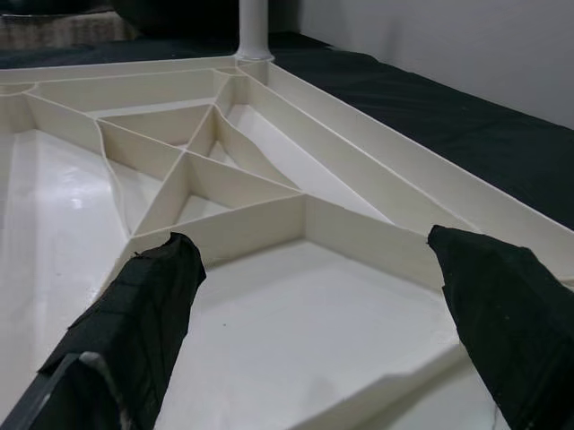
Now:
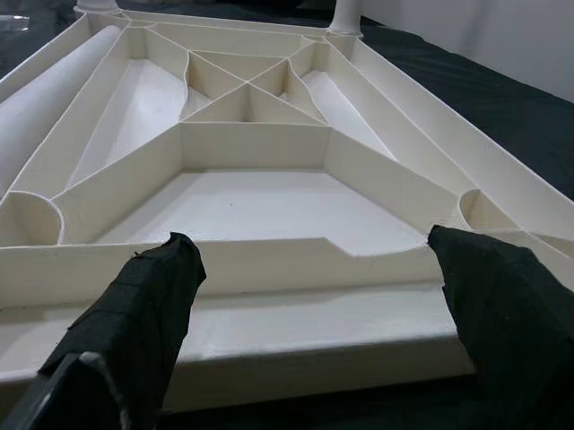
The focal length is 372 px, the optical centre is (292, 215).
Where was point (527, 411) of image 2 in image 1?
on the gripper
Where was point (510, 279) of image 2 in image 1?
on the gripper
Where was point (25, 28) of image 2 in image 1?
out of view
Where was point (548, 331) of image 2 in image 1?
on the gripper
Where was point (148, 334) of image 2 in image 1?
on the gripper
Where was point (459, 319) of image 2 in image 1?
on the gripper
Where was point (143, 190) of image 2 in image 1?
out of view
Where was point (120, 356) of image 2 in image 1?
on the gripper
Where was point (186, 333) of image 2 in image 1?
on the gripper
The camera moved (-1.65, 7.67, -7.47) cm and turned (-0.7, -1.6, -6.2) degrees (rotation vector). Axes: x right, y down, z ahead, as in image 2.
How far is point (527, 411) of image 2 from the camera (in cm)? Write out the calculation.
Same point in image 1: it moves with the camera, so can't triangulate
Estimated depth ≈ 6.5 cm
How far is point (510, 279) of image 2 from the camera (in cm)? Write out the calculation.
Same point in image 1: it moves with the camera, so can't triangulate
Estimated depth ≈ 7.1 cm
